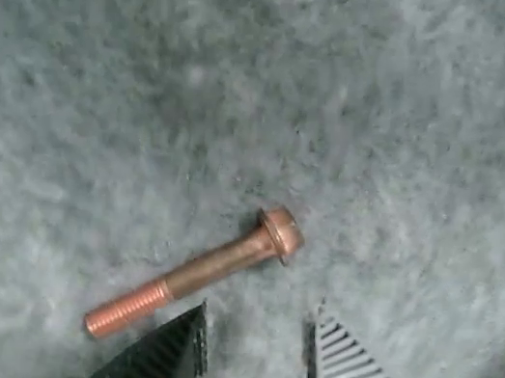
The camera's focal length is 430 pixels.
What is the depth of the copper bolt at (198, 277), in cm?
14.8
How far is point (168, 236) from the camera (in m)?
0.146
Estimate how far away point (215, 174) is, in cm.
14.1
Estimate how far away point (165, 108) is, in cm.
12.9
